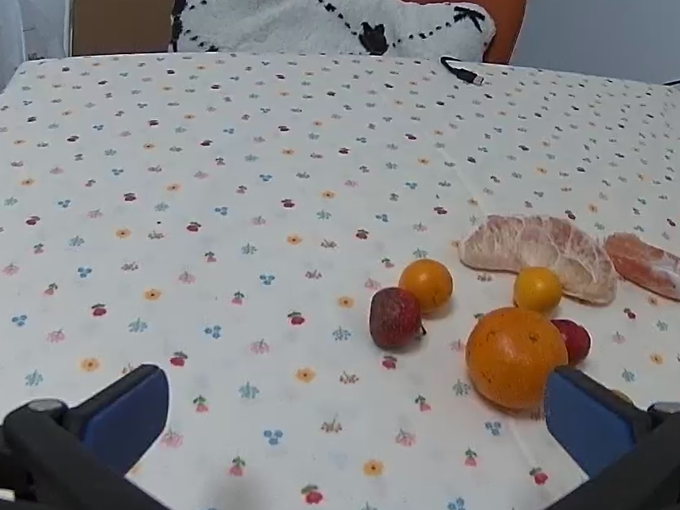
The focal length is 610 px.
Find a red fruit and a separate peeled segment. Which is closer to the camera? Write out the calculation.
Red fruit: pixel (394, 310), depth ≈ 25.1 cm
Separate peeled segment: pixel (649, 267), depth ≈ 31.5 cm
Comparison: 25.1 < 31.5
Closer to the camera: red fruit
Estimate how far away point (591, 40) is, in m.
1.487
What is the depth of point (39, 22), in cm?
132.7
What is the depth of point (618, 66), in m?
1.395
